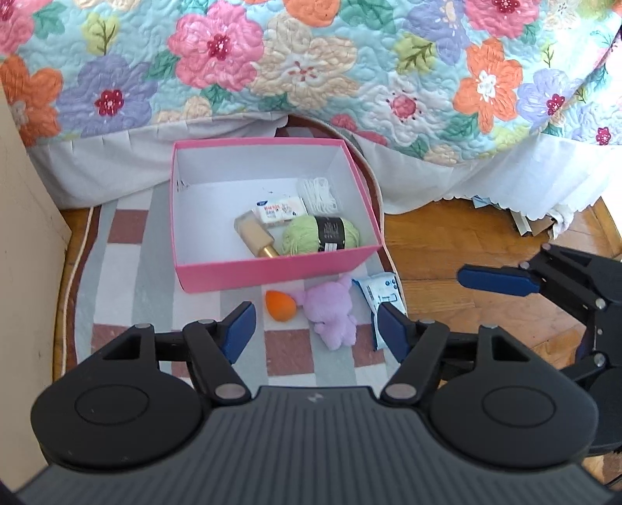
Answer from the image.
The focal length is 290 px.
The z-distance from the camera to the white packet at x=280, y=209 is 19.3in.
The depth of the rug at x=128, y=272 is 15.3in.
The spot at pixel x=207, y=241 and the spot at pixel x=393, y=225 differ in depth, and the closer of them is the spot at pixel x=207, y=241.
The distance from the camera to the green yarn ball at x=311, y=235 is 16.8in.
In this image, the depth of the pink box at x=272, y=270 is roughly 15.4in.
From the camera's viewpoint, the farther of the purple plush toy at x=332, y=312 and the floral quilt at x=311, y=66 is the purple plush toy.
